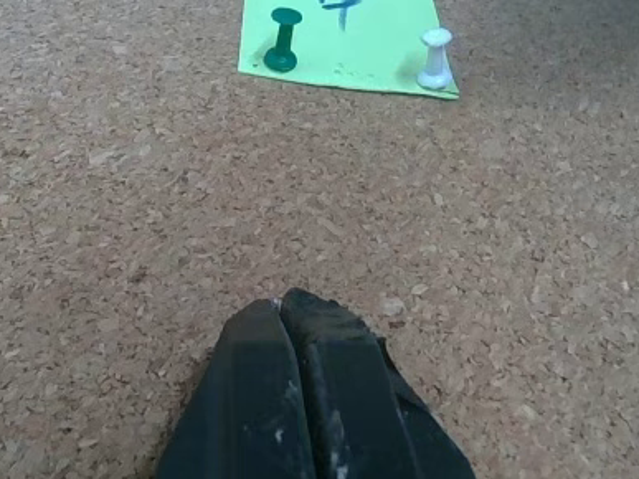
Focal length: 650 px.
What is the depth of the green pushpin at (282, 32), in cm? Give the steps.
Actual span: about 1.4 cm
Edges: (278, 72), (285, 9)
Span in the image = sqrt((285 - 278)^2 + (72 - 9)^2) = 63 px
Distance = focal length * actual span / span in the image = 650 * 1.4 / 63 = 14.4 cm
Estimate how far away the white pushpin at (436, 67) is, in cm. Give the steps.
Actual span: about 1.4 cm
Edges: (436, 28), (436, 90)
Span in the image = 90 - 28 = 62 px
Distance = focal length * actual span / span in the image = 650 * 1.4 / 62 = 14.7 cm
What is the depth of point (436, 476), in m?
0.064
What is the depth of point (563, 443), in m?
0.099
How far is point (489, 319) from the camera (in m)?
0.113
